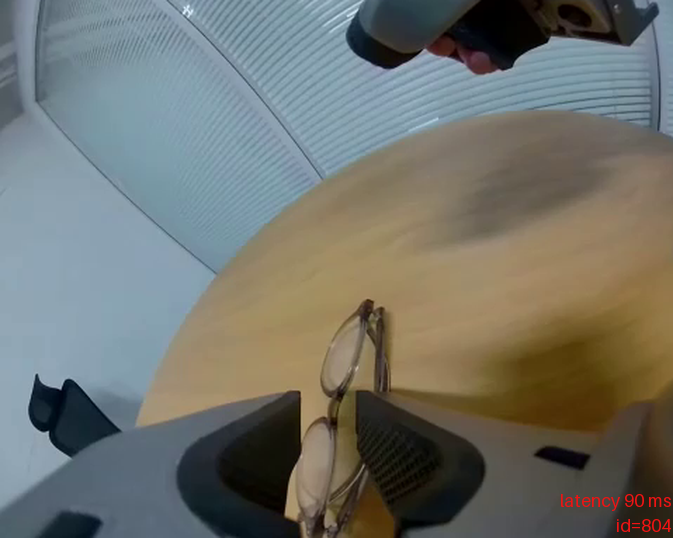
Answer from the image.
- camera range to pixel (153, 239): 107.3 cm
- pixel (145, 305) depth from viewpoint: 104.6 cm
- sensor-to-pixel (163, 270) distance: 112.2 cm
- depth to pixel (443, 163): 25.9 cm
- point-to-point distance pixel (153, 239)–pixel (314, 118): 122.4 cm
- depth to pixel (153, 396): 27.9 cm
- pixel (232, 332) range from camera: 26.1 cm
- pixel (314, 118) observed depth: 53.8 cm
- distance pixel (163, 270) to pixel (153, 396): 115.8 cm
